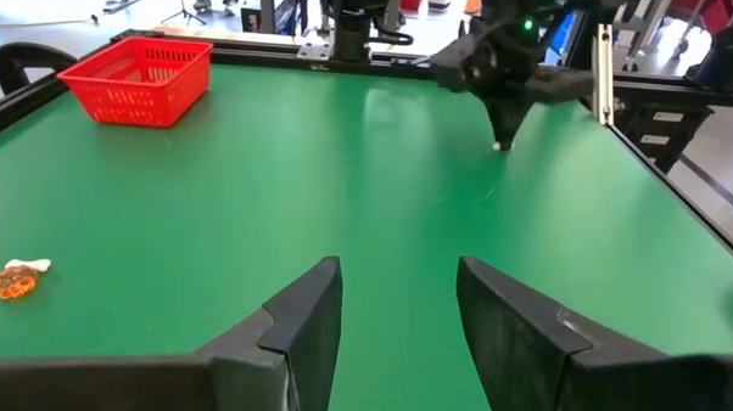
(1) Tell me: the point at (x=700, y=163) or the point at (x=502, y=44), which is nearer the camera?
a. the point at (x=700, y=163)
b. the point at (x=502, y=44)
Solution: b
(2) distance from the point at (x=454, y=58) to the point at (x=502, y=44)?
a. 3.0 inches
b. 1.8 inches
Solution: b
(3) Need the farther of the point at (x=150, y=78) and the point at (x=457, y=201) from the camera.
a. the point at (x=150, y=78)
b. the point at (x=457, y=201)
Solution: a
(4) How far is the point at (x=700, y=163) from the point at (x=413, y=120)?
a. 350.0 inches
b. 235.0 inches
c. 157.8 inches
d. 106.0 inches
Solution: d
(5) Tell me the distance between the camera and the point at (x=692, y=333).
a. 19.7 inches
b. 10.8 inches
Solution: b
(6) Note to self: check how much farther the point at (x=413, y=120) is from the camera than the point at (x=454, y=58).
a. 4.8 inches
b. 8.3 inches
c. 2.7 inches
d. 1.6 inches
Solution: a
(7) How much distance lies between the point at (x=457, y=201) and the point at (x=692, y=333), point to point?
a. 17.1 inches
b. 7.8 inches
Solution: b
